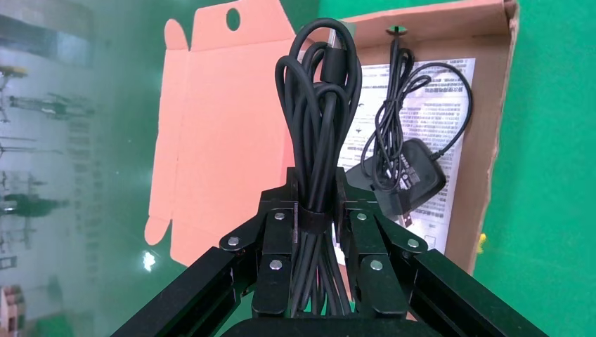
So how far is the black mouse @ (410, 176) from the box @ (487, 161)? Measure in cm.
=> 6 centimeters
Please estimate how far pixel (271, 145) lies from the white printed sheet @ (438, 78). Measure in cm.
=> 18 centimeters
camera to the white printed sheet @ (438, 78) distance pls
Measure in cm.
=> 25 centimeters
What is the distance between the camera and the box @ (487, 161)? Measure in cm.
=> 23 centimeters
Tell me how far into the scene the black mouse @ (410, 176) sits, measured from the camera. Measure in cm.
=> 26 centimeters
